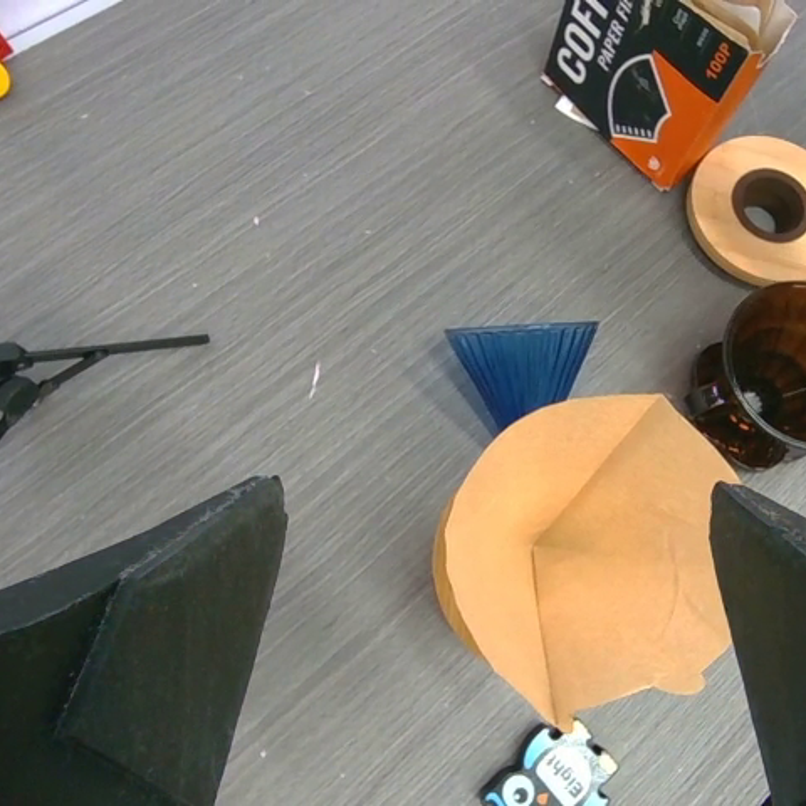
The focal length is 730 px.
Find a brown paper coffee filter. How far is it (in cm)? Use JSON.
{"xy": [573, 566], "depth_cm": 30.1}
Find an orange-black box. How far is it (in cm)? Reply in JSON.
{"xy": [657, 62], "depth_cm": 46.7}
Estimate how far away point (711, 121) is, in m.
0.475
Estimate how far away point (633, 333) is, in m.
0.507
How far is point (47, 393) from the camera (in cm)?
44.0
